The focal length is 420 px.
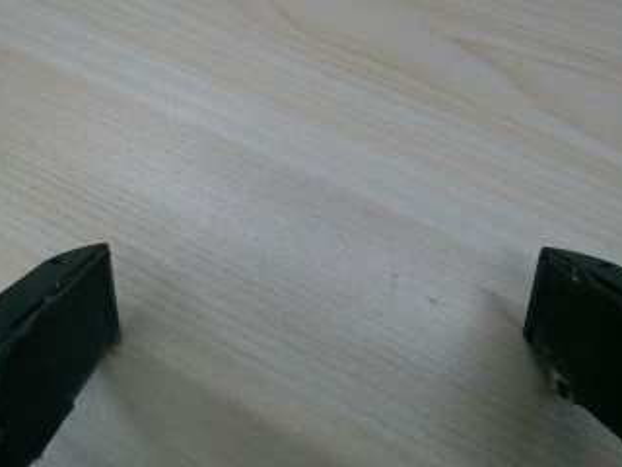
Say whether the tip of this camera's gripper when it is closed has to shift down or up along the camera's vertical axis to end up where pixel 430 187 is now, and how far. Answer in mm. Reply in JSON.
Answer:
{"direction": "up", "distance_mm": 19}

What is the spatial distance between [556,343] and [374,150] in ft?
0.216

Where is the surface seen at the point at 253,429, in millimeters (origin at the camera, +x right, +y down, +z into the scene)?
(-12, 42, 89)

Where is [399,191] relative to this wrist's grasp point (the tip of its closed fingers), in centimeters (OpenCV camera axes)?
(2.3, -1.8, 0.4)

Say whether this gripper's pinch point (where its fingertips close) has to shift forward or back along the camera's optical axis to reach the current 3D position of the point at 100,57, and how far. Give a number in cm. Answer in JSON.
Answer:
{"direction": "forward", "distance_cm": 1.9}

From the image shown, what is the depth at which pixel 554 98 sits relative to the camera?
0.442ft

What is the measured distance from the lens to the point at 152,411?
0.089 meters

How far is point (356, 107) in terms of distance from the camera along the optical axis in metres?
0.128

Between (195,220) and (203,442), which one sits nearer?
(203,442)

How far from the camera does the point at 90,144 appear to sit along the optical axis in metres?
0.116

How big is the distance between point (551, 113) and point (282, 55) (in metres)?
0.084

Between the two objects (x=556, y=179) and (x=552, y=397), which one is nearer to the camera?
(x=552, y=397)

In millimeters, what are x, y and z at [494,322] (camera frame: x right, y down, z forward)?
(43, 21, 103)

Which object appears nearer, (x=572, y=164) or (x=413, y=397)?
(x=413, y=397)

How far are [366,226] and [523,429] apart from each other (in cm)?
5.7

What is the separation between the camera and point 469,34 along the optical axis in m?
0.145

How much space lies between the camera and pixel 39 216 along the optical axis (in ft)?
0.347

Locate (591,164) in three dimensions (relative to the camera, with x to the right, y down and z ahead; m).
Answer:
(0.079, -0.020, 0.125)

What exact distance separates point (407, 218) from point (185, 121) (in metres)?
0.069

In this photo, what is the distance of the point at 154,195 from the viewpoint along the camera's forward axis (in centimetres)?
11.1

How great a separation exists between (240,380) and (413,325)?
4.2 cm

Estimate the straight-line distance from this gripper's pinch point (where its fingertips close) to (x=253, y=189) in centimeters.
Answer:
2.5

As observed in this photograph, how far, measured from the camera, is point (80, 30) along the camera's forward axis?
136mm

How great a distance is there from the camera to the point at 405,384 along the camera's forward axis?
95 mm
